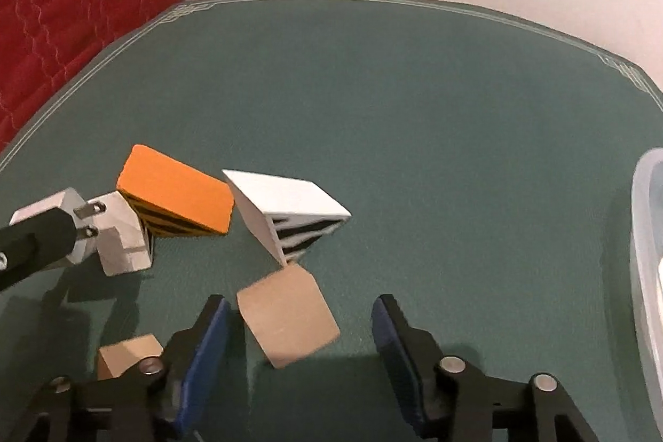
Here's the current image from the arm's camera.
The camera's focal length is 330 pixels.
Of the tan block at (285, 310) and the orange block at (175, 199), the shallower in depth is the tan block.
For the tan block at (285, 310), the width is 3cm.
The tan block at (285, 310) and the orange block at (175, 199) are 7cm apart.
